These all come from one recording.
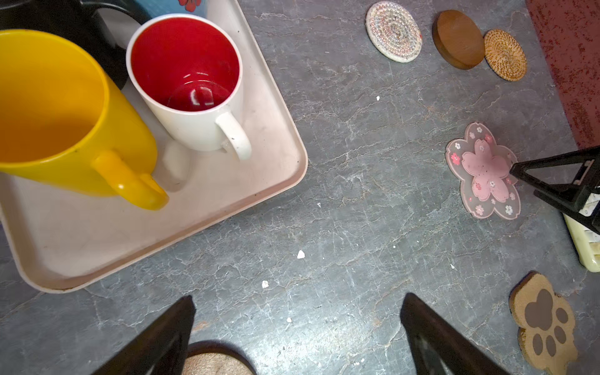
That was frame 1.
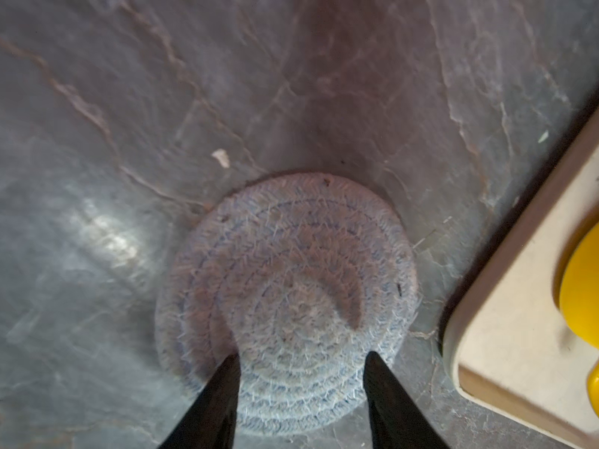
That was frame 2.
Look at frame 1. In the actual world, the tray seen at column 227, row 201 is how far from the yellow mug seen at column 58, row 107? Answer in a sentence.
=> That's roughly 15.2 cm.
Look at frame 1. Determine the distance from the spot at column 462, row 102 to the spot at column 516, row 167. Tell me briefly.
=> Best guess: 13.7 cm.
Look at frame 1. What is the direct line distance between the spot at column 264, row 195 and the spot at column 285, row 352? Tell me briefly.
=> 15.4 cm or so.
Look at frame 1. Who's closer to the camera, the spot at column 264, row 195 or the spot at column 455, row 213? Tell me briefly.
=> the spot at column 264, row 195
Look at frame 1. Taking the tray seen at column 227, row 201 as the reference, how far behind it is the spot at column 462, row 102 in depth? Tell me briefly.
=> By about 13.3 cm.
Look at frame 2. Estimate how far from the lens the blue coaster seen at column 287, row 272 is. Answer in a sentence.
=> It's roughly 9.3 cm from the lens.
